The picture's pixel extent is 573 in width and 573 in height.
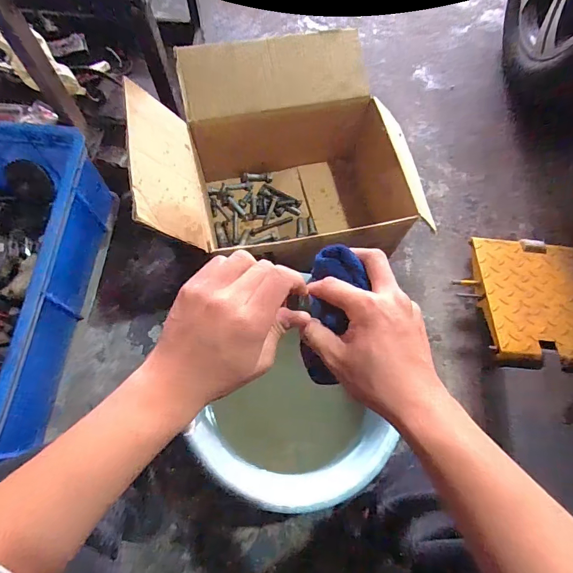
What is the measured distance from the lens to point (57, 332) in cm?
55.8

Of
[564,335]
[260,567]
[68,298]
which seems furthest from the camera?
[564,335]

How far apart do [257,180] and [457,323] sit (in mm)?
586

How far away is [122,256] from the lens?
2.853 ft

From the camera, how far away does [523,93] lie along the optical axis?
39.35 inches

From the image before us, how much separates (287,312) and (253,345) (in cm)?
4.3

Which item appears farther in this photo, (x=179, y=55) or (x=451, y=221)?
(x=451, y=221)

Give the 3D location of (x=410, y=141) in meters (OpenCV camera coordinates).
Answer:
(0.348, -0.409, 1.077)

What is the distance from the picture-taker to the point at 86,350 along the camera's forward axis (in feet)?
2.710

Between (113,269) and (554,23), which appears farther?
(554,23)

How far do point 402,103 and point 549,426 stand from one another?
0.915m

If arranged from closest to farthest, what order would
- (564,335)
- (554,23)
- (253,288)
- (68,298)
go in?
(253,288) < (68,298) < (564,335) < (554,23)

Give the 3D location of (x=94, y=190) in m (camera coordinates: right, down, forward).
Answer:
(-0.320, -0.160, 0.639)

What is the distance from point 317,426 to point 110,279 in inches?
21.57

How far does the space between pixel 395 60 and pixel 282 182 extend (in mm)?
601

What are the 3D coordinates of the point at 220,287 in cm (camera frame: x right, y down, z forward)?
(-4.9, 0.1, 28.4)

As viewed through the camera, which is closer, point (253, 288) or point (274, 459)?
point (253, 288)

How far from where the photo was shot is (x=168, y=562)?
0.699 metres

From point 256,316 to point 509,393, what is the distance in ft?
2.262

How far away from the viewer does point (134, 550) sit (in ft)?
2.261

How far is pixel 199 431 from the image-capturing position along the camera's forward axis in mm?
640

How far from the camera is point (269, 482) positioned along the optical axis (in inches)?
24.45

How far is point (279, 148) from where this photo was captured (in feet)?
3.104
